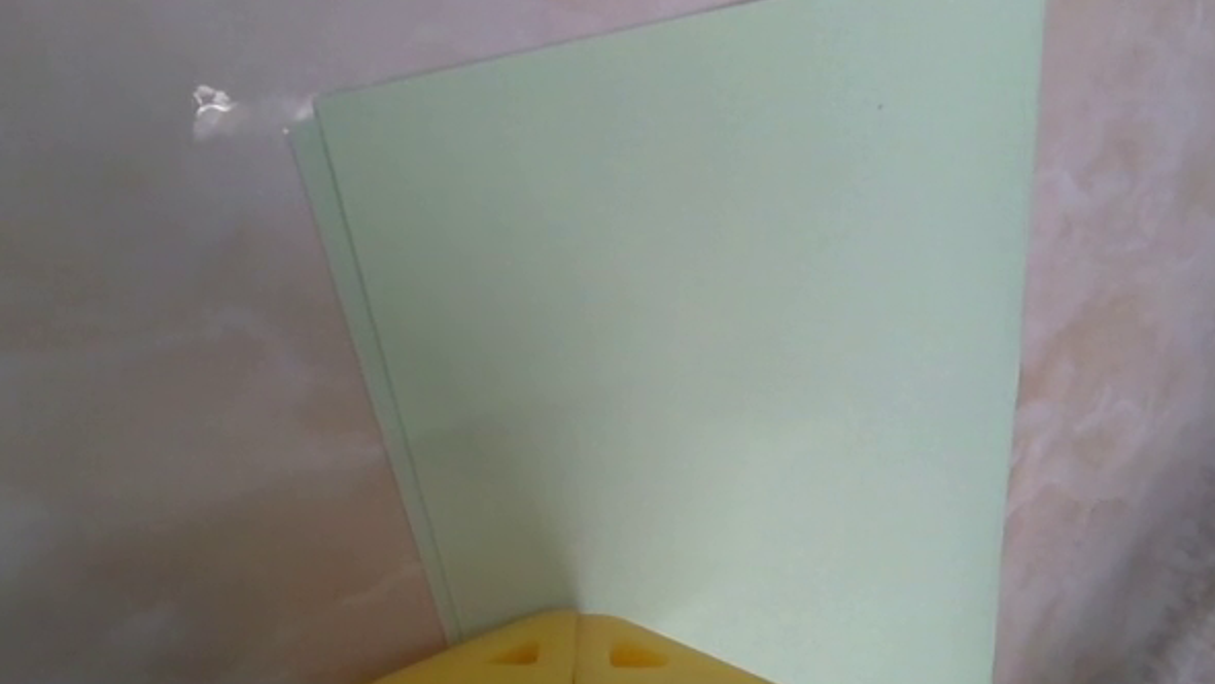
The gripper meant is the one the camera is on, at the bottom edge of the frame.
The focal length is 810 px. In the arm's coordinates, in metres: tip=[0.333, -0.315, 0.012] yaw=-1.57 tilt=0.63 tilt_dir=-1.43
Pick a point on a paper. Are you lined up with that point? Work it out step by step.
Paper: pixel (684, 279)
Where the gripper would land, going straight down: (574, 655)
Offset right in the image ≈ 0.013 m
Offset up in the image ≈ 0.042 m
Image right, in the arm's axes = (cos(yaw), sin(yaw)) = (cos(-1.57), sin(-1.57)) = (0.001, -1.000)
Image up, in the arm's axes = (-sin(yaw), cos(yaw)) = (1.000, 0.001)
Move = offset right × image right + offset up × image up = 0.013 × (0.001, -1.000) + 0.042 × (1.000, 0.001) = (0.042, -0.013) m
New position = tip + move = (0.333, -0.315) + (0.042, -0.013) = (0.375, -0.328) m
Length of the move = √(0.042² + (-0.013)²) = 0.044 m
Lined up (within 0.02 m)? 0.044 ≥ 0.02, so no
